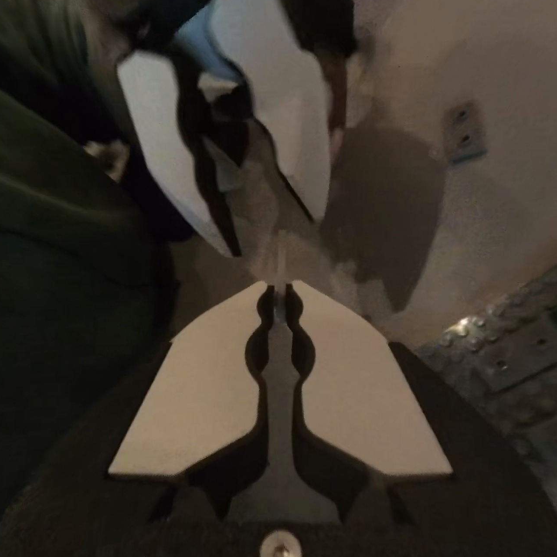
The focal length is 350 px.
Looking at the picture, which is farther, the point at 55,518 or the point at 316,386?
the point at 316,386

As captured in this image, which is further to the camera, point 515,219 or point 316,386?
point 515,219

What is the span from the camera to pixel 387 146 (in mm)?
218

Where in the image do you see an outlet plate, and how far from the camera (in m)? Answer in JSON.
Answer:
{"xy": [465, 134], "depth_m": 0.188}

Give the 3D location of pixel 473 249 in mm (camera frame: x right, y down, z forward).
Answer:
(92, -12, 166)

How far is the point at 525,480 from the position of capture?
5.9 cm

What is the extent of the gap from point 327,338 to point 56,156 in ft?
0.99

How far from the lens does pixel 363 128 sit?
0.23m

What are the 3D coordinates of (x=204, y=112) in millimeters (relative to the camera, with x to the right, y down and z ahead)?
(-34, -74, 167)

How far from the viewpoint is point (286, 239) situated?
0.787ft

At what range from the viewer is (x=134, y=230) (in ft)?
1.01

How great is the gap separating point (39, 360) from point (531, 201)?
28.6 centimetres

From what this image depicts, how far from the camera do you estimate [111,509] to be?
55 millimetres

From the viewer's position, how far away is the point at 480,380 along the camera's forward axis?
0.472 ft

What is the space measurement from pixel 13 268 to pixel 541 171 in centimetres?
29.9

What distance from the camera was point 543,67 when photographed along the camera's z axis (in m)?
0.18

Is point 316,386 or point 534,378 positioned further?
point 534,378

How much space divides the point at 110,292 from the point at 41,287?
4.4 centimetres
